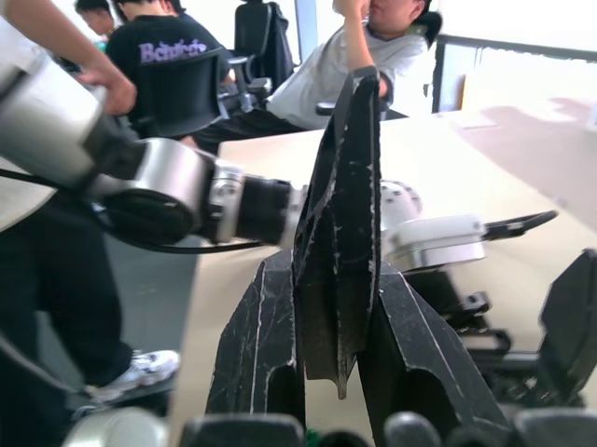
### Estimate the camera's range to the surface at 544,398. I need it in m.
0.157 meters

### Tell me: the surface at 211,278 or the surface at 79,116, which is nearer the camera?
The surface at 79,116

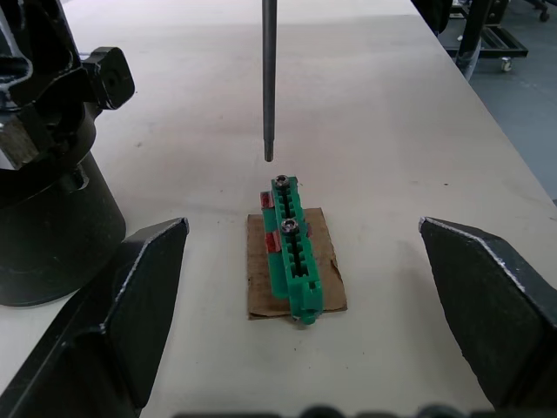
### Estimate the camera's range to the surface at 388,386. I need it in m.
0.080 meters

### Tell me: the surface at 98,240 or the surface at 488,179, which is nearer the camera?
The surface at 98,240

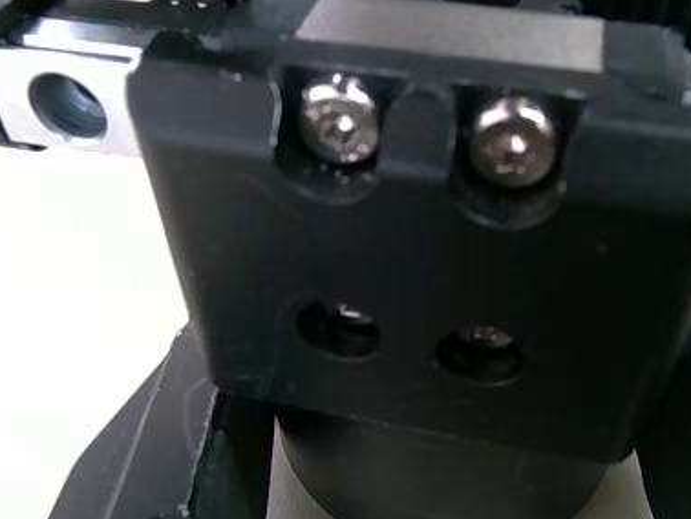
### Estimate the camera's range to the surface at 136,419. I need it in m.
0.068 meters

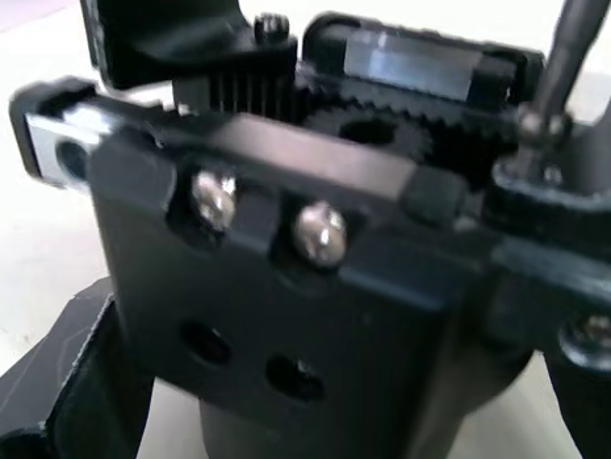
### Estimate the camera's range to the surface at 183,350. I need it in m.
0.061 meters

